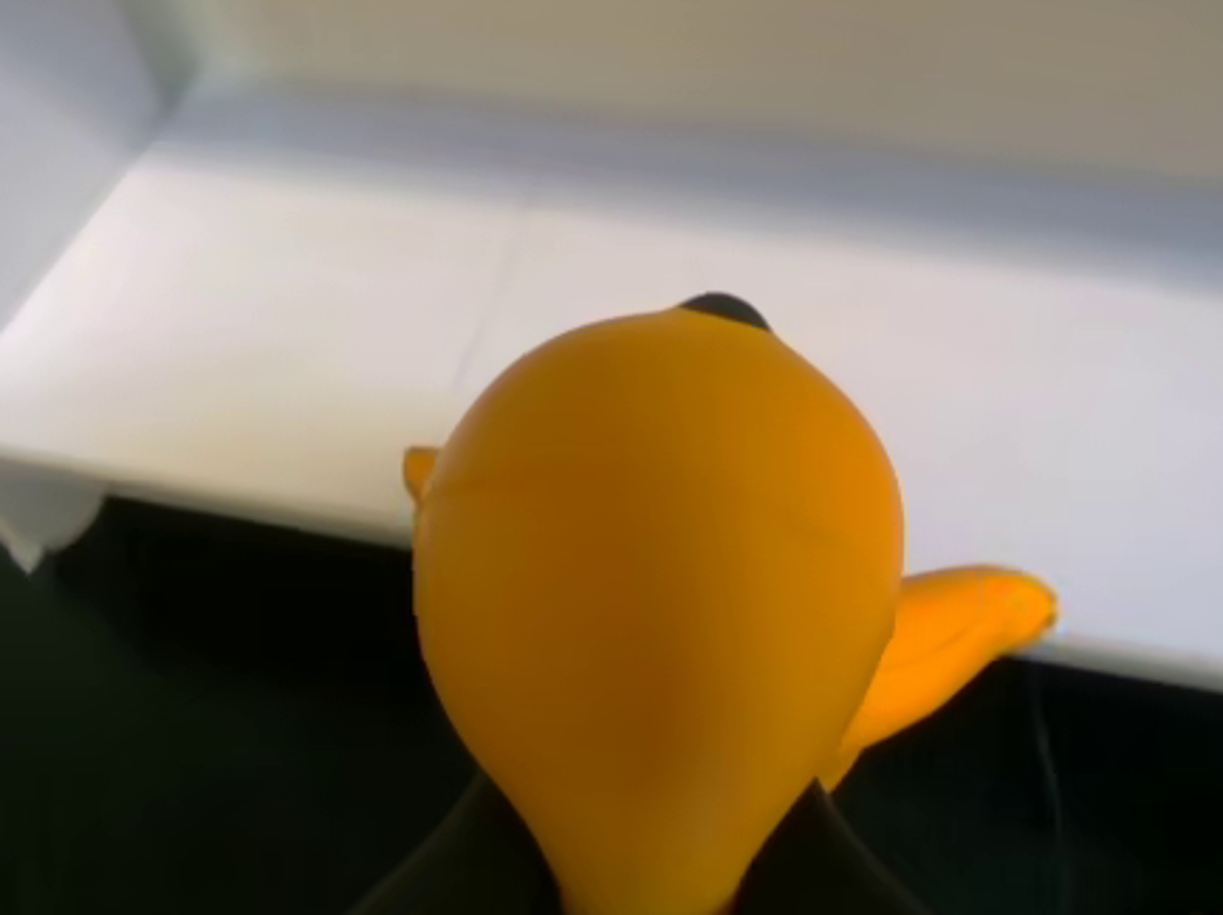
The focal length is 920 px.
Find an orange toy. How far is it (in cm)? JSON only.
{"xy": [682, 634], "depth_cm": 7.1}
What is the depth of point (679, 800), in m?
0.068
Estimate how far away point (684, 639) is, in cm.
7.1
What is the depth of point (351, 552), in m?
0.363
